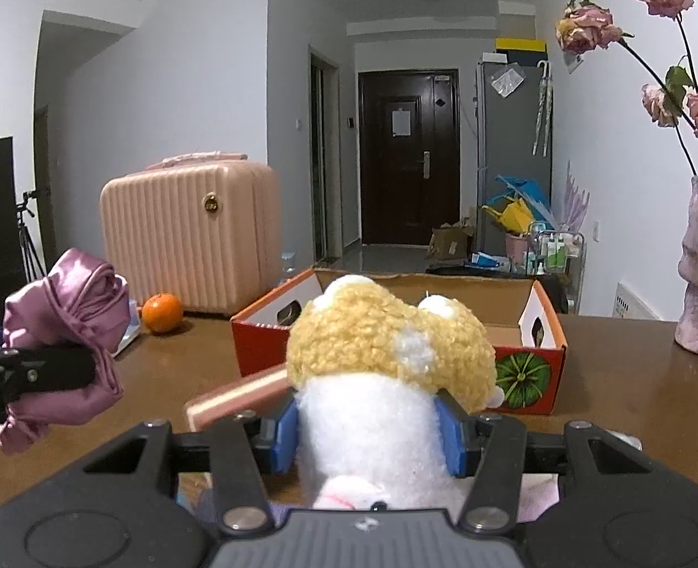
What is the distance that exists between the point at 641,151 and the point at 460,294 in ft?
3.55

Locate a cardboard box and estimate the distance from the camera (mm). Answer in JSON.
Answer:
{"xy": [545, 361], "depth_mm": 323}

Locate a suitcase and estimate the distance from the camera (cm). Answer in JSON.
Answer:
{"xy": [190, 237], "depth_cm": 58.7}

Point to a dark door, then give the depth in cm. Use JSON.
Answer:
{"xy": [406, 156], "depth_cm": 464.4}

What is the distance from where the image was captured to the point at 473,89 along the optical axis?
418.0 centimetres

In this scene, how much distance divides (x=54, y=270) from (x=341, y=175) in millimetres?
4172

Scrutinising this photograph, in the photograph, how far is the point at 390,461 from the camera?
0.10m

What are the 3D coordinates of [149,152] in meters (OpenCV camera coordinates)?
(-1.652, -1.095, 3.013)

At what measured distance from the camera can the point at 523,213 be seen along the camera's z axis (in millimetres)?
2446

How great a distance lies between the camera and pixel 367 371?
0.12m

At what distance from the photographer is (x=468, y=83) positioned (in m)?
4.17

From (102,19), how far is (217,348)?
349.3 cm

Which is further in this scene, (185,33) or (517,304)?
(185,33)

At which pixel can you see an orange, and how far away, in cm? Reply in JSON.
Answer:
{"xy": [162, 314], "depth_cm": 55.5}

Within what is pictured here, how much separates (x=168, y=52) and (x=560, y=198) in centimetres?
315.0

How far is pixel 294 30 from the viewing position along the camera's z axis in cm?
291.5

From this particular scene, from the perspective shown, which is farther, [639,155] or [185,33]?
[185,33]

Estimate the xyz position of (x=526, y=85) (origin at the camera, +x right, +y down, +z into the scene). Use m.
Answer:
(1.262, -1.449, 2.540)

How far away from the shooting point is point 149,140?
2.99 meters

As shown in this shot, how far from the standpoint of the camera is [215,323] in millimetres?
605

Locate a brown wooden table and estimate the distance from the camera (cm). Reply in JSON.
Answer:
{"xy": [643, 398], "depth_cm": 34.0}
